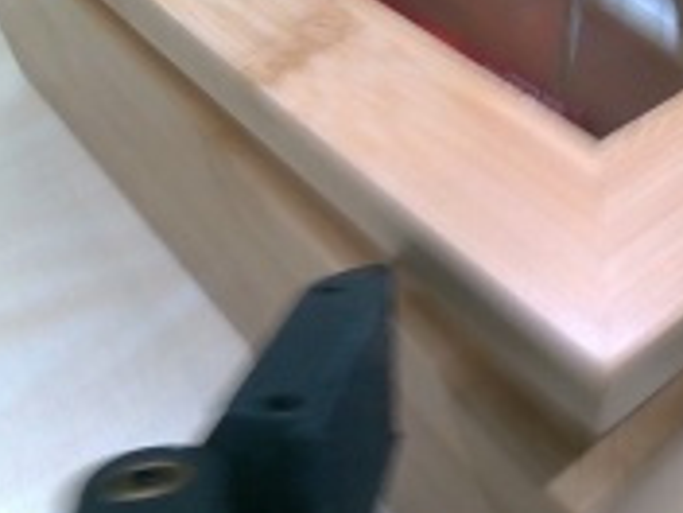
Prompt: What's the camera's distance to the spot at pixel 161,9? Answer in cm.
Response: 12.0 centimeters.

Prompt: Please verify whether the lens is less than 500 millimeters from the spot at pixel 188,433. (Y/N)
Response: Y.

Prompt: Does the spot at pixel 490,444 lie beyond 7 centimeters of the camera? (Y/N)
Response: Y.

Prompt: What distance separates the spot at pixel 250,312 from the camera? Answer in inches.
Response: 7.4 inches.

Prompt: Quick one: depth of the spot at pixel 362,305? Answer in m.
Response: 0.090 meters.

